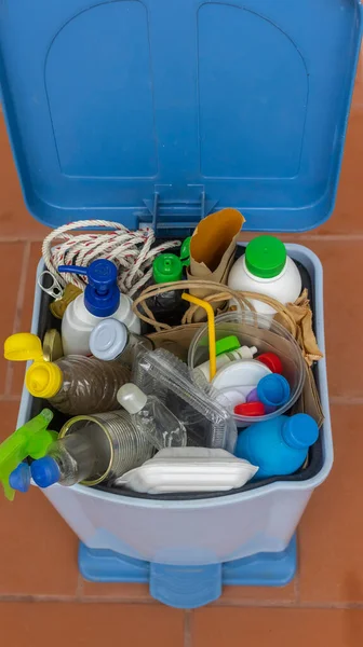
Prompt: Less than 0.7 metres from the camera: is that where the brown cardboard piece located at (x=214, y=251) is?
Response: no

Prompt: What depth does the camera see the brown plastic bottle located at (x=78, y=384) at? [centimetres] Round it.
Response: About 119 centimetres from the camera.

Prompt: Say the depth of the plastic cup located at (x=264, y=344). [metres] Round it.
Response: 1.24 metres, roughly.

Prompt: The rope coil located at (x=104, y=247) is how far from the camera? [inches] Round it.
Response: The camera is 49 inches from the rope coil located at (x=104, y=247).

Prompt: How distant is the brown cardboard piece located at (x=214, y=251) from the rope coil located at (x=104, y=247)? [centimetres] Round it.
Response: ~12 centimetres

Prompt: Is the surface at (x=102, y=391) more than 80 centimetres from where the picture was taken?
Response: yes

